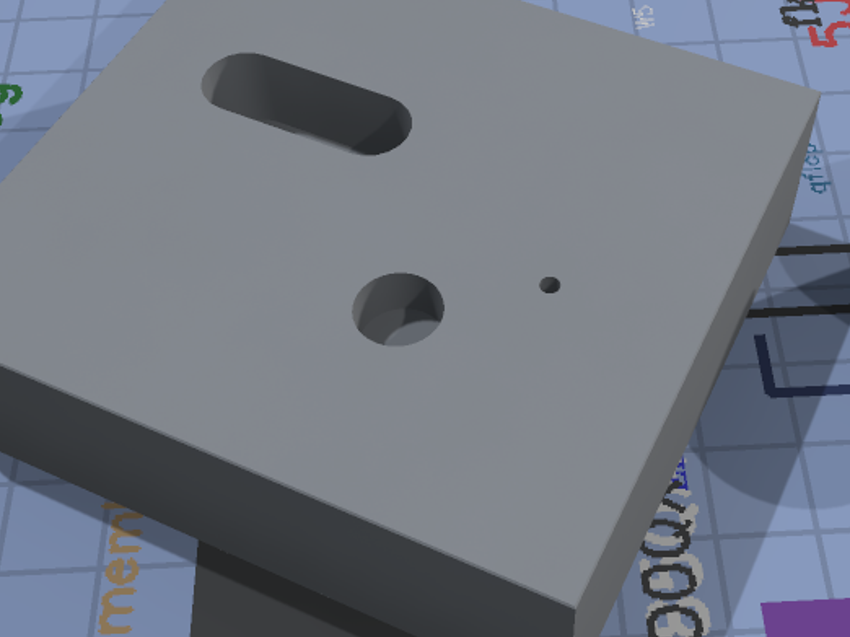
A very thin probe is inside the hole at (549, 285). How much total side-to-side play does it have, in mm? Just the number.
6
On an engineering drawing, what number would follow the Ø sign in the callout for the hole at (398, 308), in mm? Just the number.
23
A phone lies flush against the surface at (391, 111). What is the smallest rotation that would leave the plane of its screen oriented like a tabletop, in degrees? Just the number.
90
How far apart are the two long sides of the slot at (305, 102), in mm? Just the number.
24
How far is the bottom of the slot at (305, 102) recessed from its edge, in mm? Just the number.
27
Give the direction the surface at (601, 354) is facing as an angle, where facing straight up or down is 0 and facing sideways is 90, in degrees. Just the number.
0
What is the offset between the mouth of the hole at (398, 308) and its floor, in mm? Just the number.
15
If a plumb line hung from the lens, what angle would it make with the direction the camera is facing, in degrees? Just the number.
37
